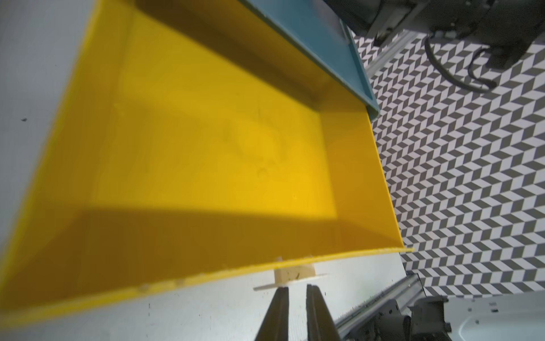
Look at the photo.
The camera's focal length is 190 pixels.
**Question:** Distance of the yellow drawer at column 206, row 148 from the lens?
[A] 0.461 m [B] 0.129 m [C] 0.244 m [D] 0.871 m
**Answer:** [B] 0.129 m

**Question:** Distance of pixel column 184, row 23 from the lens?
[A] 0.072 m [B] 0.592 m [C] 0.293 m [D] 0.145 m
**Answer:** [D] 0.145 m

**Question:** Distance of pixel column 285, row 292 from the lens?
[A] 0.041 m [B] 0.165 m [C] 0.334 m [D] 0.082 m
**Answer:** [D] 0.082 m

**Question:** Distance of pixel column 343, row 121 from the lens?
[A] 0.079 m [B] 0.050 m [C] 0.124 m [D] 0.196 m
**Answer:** [D] 0.196 m

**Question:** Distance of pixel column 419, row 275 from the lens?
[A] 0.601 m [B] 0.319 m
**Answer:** [A] 0.601 m

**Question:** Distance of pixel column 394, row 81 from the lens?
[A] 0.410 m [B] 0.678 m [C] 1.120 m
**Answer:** [B] 0.678 m

